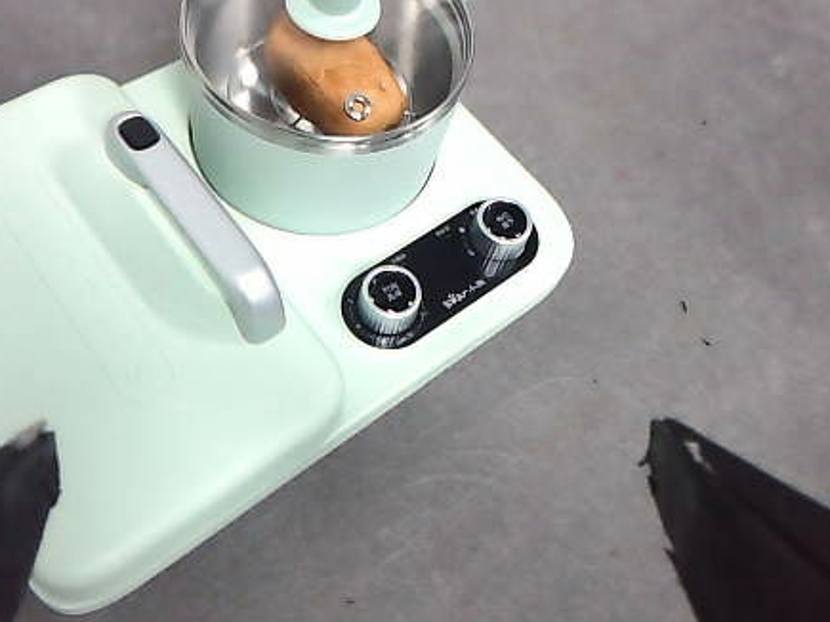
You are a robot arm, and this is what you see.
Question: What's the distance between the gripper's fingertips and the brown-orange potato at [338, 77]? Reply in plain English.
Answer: approx 35.0 centimetres

